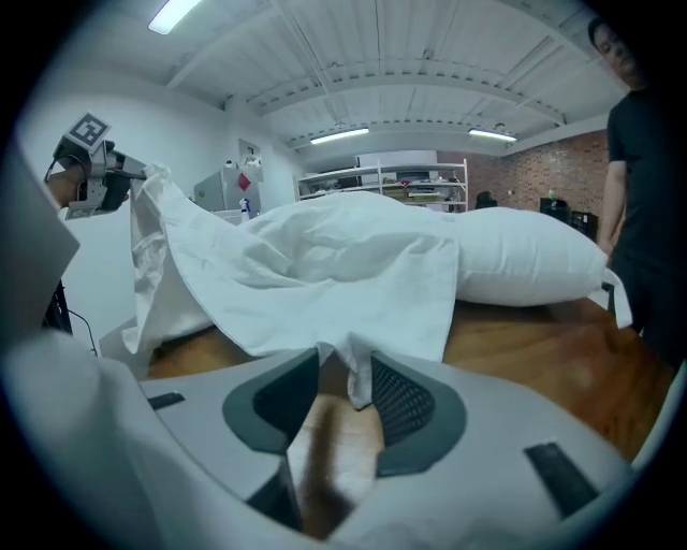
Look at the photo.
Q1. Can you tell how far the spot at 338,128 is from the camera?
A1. About 282.3 centimeters.

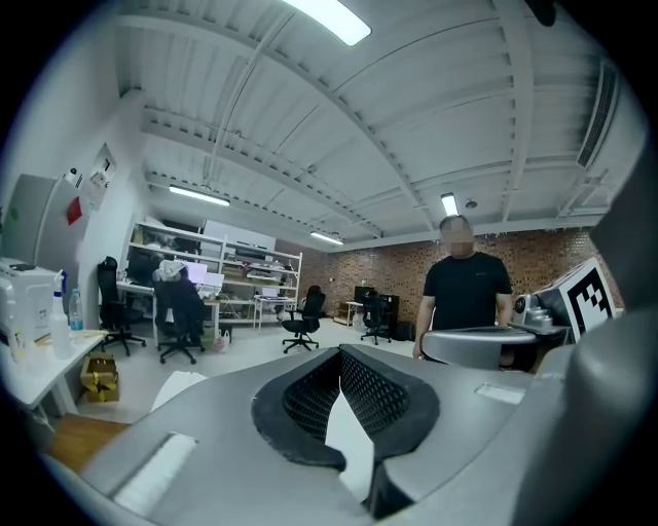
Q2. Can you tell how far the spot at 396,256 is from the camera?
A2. About 395.3 centimeters.

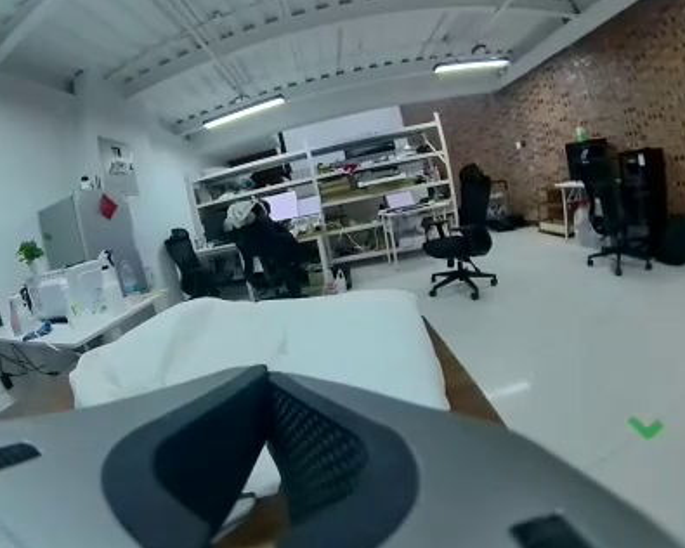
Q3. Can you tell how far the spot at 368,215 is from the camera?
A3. About 398.7 centimeters.

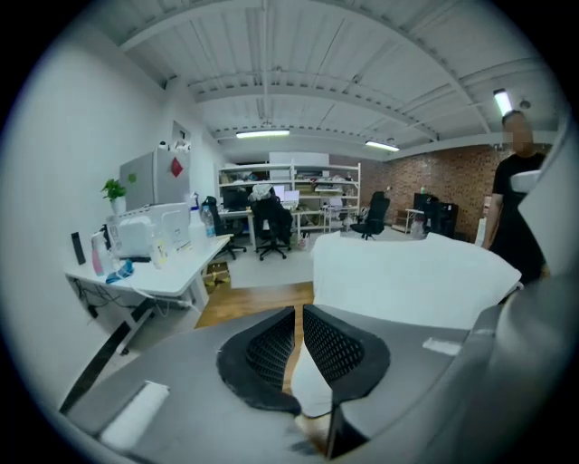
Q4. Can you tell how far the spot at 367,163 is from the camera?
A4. About 502.4 centimeters.

